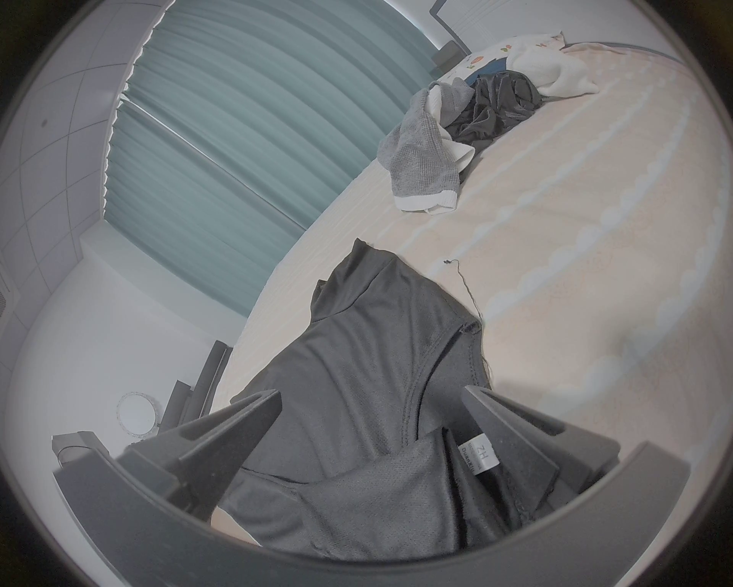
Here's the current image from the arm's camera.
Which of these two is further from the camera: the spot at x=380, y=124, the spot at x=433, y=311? spot at x=380, y=124
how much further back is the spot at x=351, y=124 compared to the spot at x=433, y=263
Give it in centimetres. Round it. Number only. 93
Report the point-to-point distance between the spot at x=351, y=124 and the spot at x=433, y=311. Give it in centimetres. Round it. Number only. 155
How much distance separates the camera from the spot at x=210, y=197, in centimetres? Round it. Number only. 139
